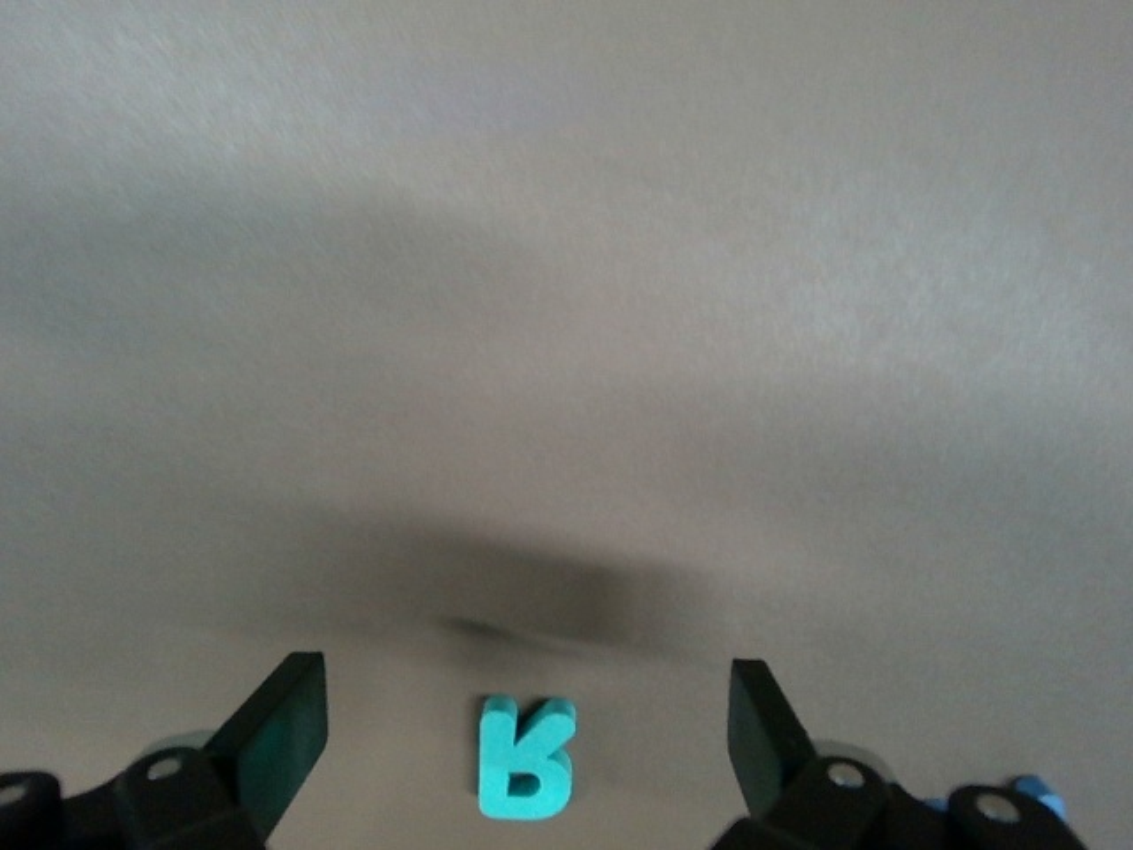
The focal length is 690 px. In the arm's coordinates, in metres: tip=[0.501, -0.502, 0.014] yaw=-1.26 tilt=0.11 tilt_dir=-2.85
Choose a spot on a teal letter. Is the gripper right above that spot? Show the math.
Teal letter: at (524, 757)
Going straight down, the gripper lands at: (533, 646)
Error right in the image: about -0.003 m
Error up in the image: about -0.027 m
Image right, in the arm's axes = (cos(yaw), sin(yaw)) = (cos(-1.26), sin(-1.26)) = (0.306, -0.952)
Image up, in the arm's axes = (-sin(yaw), cos(yaw)) = (0.952, 0.306)
Move = error right * image right + error up * image up = -0.003 * (0.306, -0.952) + (-0.027) * (0.952, 0.306) = (-0.027, -0.005) m
Goal = tip + move = (0.501, -0.502) + (-0.027, -0.005) = (0.474, -0.507) m
Length of the move = sqrt((-0.027)^2 + (-0.005)^2) = 0.027 m
Lined up (within 0.02 m)? 0.027 >= 0.02, so no
